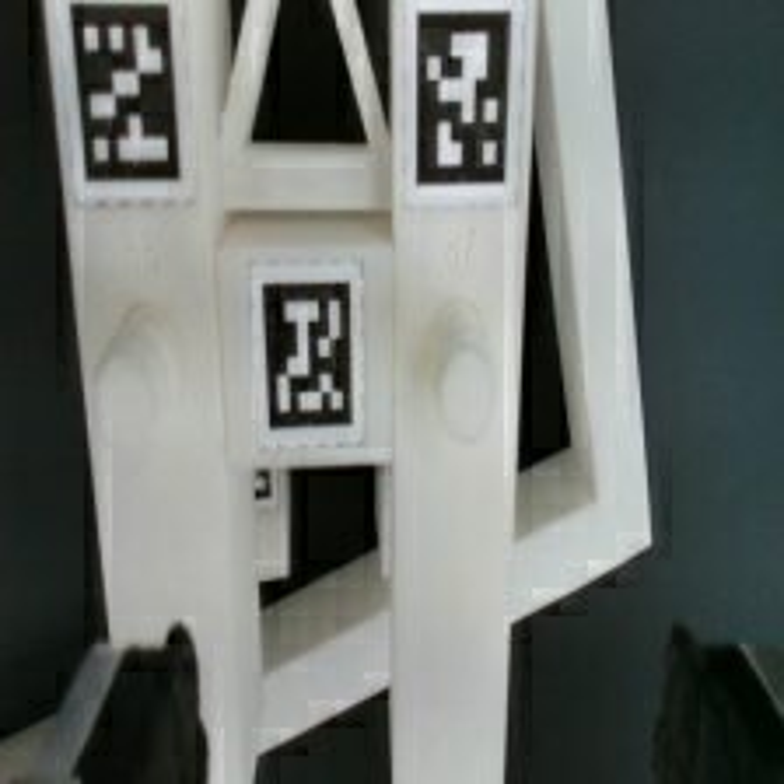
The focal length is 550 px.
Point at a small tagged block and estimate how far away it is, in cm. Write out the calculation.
Position in the image: (309, 362)
Edge pixels: (257, 355), (362, 355)
Apparent size = 362 − 257 = 105 px
True size ≈ 2.4 cm
Distance from the camera = focal length × true size / apparent size = 550 × 2.4 / 105 = 12.6 cm
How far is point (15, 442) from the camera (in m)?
0.232
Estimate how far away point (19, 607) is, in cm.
24.7
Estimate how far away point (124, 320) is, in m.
0.123
